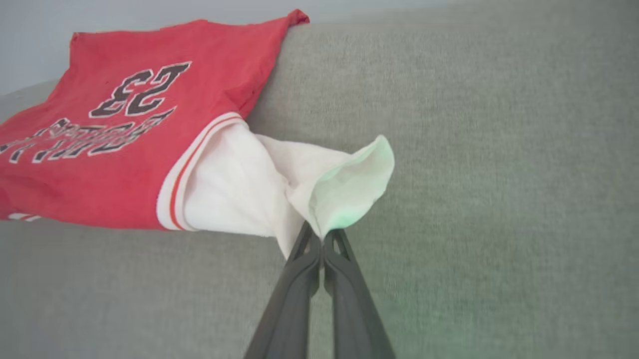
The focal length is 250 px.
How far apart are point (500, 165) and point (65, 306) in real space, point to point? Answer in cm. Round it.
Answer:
34 cm.
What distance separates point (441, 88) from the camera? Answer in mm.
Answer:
172 mm.
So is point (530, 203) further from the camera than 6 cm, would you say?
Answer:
Yes.
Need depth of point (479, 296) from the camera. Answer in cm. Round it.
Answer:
13 cm.
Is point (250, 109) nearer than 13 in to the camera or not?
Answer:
Yes.
